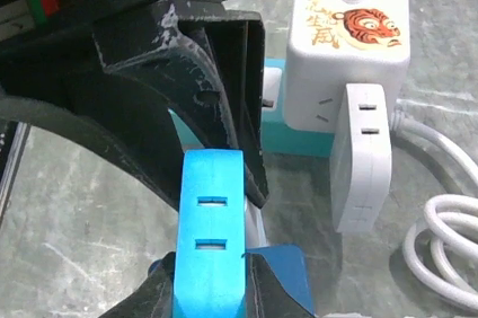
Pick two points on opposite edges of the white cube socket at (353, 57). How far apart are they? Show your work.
True size ≈ 5.4 cm
Endpoints: (287, 53), (408, 61)
Apparent size = √((408 - 287)² + (61 - 53)²) = 121 px
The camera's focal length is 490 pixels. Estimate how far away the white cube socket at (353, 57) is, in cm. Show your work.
Depth = focal length · true size / apparent size = 490 · 5.4 / 121 = 21.9 cm
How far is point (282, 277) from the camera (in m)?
0.178
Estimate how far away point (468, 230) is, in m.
0.270
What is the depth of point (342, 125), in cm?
23.1
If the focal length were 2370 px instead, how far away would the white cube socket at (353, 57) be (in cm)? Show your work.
Depth = focal length · true size / apparent size = 2370 · 5.4 / 121 = 105.8 cm
